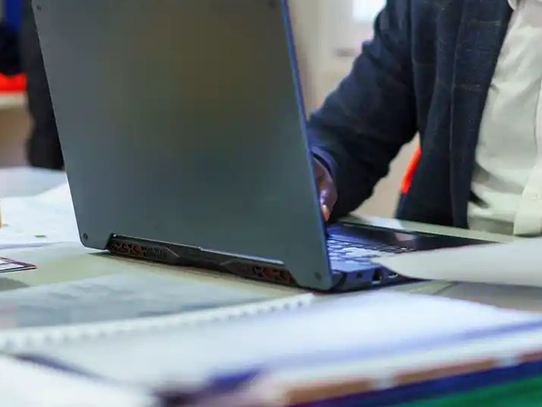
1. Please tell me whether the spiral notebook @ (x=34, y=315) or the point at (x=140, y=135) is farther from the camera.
The point at (x=140, y=135).
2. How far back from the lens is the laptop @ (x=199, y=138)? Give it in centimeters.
149.2cm.
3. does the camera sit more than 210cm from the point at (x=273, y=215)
No.
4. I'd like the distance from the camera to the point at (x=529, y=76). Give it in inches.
81.8in.
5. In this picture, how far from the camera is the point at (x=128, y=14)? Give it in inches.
59.0in.
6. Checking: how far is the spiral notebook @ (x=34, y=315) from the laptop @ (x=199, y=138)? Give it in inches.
9.3in.
